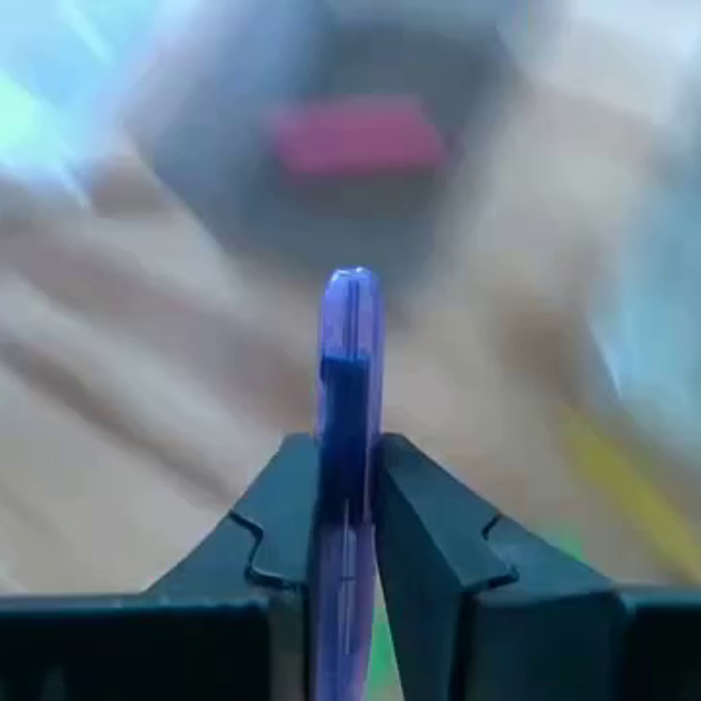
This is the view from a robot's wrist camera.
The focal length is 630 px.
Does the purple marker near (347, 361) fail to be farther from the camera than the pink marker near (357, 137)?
yes

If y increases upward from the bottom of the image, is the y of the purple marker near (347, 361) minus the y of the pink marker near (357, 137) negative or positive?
negative

